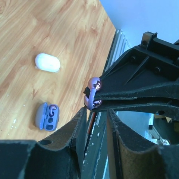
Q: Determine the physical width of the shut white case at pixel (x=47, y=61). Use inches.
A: Around 1.6 in across.
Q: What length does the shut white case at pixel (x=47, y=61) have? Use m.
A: 0.064 m.
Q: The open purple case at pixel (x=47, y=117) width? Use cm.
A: Roughly 5.1 cm.
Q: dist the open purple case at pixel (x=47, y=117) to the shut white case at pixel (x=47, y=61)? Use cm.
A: Around 12.9 cm.
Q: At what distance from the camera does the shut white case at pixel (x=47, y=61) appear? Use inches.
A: It's 15.1 in away.
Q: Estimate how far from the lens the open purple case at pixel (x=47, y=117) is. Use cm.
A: 37.5 cm from the camera.
